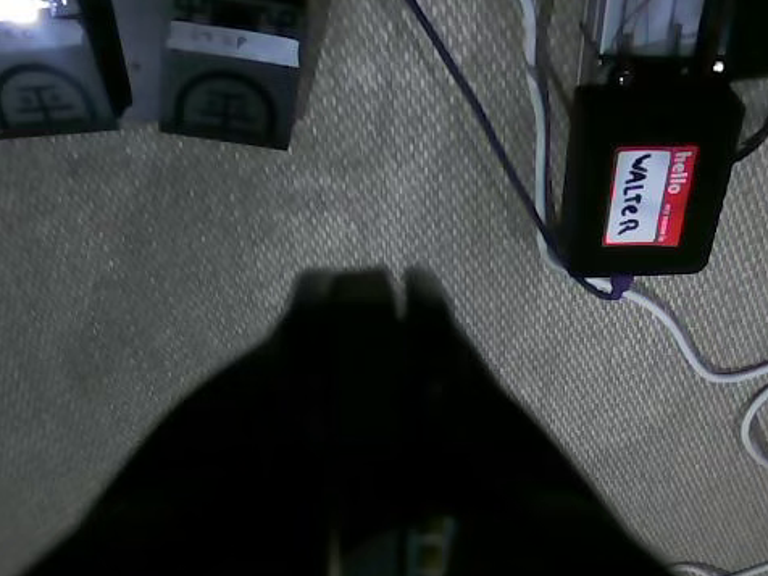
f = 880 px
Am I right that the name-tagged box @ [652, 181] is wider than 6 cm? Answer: Yep.
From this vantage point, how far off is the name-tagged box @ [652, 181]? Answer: Approx. 53.3 cm.
